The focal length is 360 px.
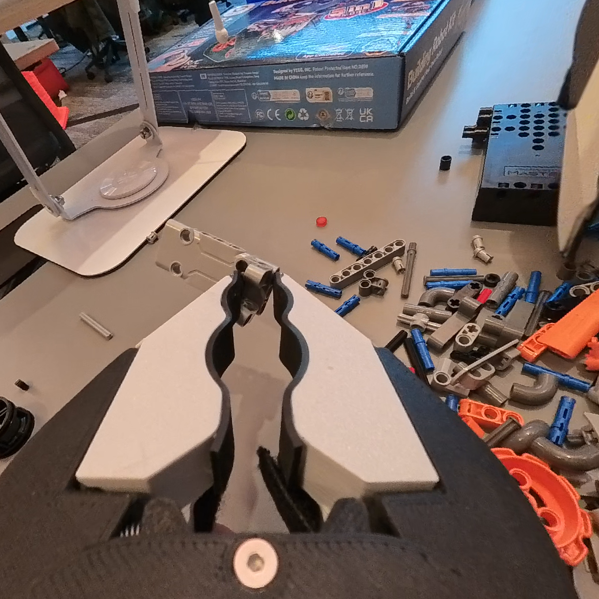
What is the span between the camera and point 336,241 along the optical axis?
10.03 inches

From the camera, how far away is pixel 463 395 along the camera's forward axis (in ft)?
0.560

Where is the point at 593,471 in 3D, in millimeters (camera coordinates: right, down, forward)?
(109, 66, 147)

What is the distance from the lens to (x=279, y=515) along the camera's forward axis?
0.496ft

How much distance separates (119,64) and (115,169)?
13.130 feet

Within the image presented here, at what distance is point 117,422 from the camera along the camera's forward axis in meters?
0.069

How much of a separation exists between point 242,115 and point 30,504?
1.345 ft

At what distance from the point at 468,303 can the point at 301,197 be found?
6.36 inches

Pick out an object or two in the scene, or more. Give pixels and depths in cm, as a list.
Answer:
- small grey connector (257, 275): 13.7 cm
- blue kit box (293, 75): 33.9 cm
- light grey holed beam assembly (197, 253): 15.6 cm
- black holed box (518, 176): 23.5 cm

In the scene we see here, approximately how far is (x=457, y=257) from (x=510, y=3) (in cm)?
43.9

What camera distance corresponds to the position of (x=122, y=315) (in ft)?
0.798

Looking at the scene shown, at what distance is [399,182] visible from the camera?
29.2cm

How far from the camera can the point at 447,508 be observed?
0.061 meters

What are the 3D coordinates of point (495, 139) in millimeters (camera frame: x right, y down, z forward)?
(128, -107, 264)

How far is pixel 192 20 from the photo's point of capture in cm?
356.3
